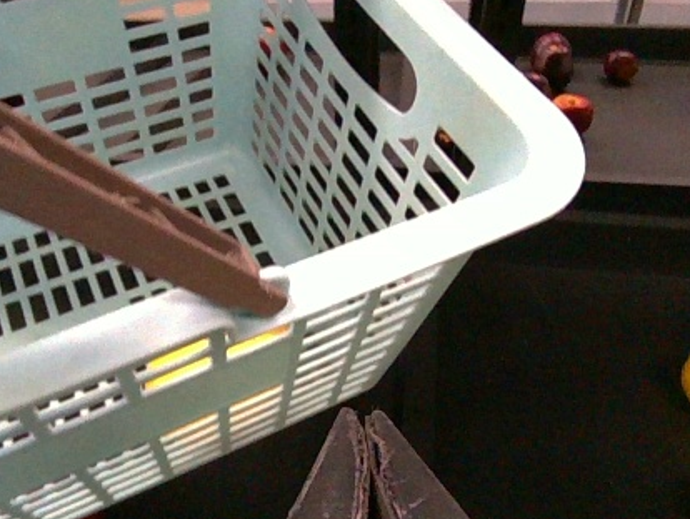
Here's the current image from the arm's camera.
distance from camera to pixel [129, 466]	10.6 inches
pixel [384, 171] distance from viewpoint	12.3 inches
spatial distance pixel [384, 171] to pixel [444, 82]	2.6 inches
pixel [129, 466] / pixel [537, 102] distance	8.4 inches
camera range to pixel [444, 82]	10.0 inches
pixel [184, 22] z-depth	15.0 inches
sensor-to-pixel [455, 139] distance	10.1 inches
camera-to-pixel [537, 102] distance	9.1 inches
